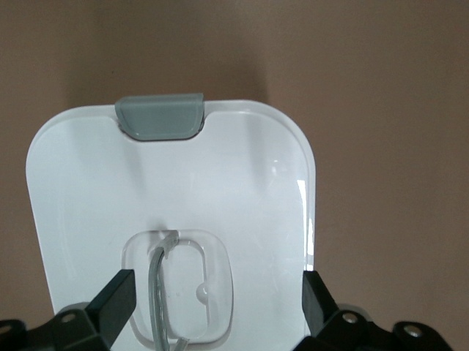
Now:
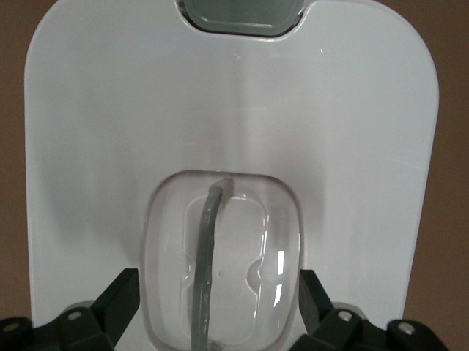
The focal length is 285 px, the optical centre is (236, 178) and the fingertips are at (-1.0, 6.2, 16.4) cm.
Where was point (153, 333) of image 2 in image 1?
[140, 334]
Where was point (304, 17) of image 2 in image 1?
[204, 124]
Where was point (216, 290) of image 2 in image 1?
[175, 305]
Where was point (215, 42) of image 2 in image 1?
[147, 147]
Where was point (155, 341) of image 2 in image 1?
[142, 339]
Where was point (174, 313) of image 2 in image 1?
[150, 321]
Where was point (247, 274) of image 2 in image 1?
[196, 293]
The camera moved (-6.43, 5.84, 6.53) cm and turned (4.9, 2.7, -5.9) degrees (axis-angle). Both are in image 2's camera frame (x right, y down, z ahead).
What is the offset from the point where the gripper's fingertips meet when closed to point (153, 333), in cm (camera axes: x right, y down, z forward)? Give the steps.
Same point in image 1: (140, 334)
Lens distortion: small
Corrected for the turn = (140, 334) rotated by (-4.9, -2.7, 5.9) degrees = (101, 358)
Parallax in x = 101 - 153 = -52 px
Pixels from centre = 101 - 236 = -135 px
Depth = (focal length * move right - pixels from centre * move ahead) / parallax = (285 * (-6.43) - (-135) * 6.53) / (-52) = (-1832.55 - (-881.55)) / (-52) = -951 / (-52) = 18.3 cm
Right of the camera = (x - centre x) * depth / focal length = (153 - 236) * 18.3 / 285 = -5.3 cm
Down from the camera = (y - centre y) * depth / focal length = (333 - 178) * 18.3 / 285 = 10.0 cm
Offset = (right, down, depth) - fingertips = (-5.3, 10.0, 18.3) - (-1.0, 6.2, 16.4) = (-4.3, 3.8, 1.9) cm
Would closing now pinch that exact spot? no
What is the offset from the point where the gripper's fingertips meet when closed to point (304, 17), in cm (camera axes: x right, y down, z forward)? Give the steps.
Same point in image 1: (204, 124)
Lens distortion: small
Corrected for the turn = (204, 124) rotated by (-4.9, -2.7, 5.9) degrees = (195, 145)
Parallax in y = 145 - 17 = 128 px
Pixels from centre = 145 - 178 = -33 px
Depth = (focal length * move down - pixels from centre * move ahead) / parallax = (285 * 5.84 - (-33) * 6.53) / 128 = (1664.4 - (-215.49)) / 128 = 1879.89 / 128 = 14.7 cm
Right of the camera = (x - centre x) * depth / focal length = (304 - 236) * 14.7 / 285 = 3.5 cm
Down from the camera = (y - centre y) * depth / focal length = (17 - 178) * 14.7 / 285 = -8.3 cm
Offset = (right, down, depth) - fingertips = (3.5, -8.3, 14.7) - (-1.0, 6.2, 16.4) = (4.5, -14.5, -1.7) cm
Would closing now pinch that exact spot? no
